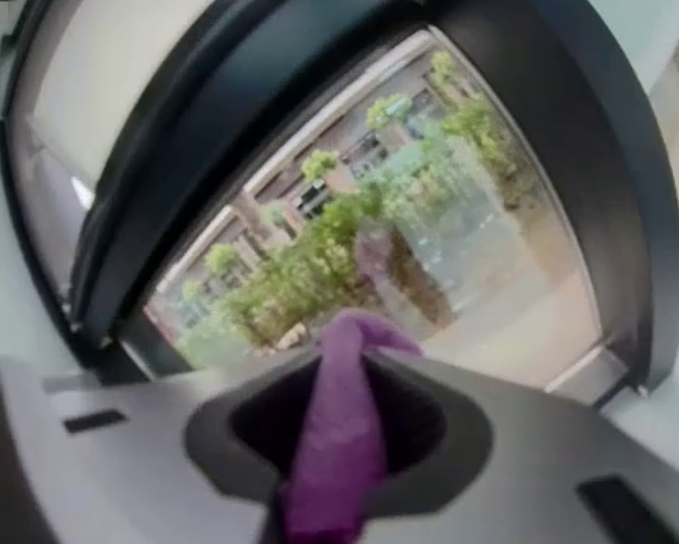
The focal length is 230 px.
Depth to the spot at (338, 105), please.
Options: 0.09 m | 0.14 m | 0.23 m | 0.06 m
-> 0.23 m
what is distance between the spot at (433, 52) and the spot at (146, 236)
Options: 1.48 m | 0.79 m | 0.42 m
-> 0.42 m
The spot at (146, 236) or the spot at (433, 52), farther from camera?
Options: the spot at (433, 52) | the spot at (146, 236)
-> the spot at (146, 236)
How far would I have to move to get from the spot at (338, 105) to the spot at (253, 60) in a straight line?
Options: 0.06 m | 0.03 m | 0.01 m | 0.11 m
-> 0.11 m
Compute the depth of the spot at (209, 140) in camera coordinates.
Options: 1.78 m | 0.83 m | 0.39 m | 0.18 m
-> 0.18 m
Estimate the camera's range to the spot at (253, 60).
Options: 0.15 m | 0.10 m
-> 0.15 m
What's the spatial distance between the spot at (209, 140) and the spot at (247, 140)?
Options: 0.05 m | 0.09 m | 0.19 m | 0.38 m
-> 0.05 m
